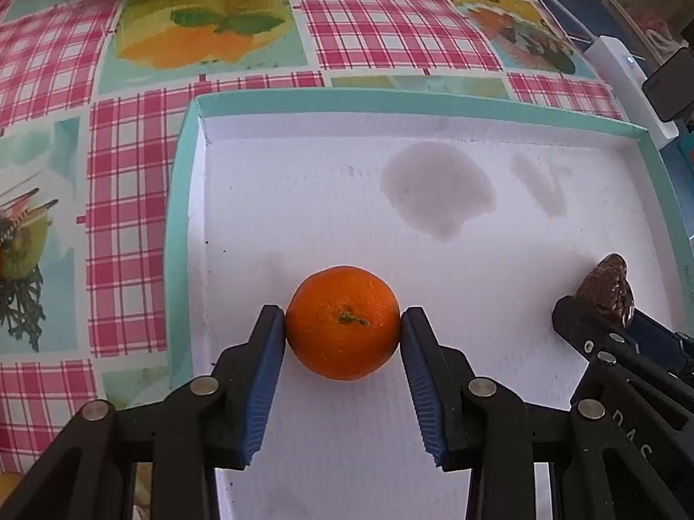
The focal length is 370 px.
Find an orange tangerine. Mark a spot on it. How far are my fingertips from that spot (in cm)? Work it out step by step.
Where the fingertips would meet: at (337, 314), depth ≈ 13.1 cm
Orange tangerine: at (340, 339), depth ≈ 11.1 cm
Forward = object depth - fingertip depth = 11.1 - 13.1 = -2.0 cm
Right of the fingertips ≈ 0.1 cm
Down from the fingertips ≈ 0.3 cm
Total distance = √(forward² + right² + down²) = √((-2.0)² + 0.1² + 0.3²) = 2.0 cm
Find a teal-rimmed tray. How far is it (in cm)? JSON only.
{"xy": [393, 102], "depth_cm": 16.0}
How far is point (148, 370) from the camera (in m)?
0.125
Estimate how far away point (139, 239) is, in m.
0.144
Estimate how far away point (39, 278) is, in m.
0.127
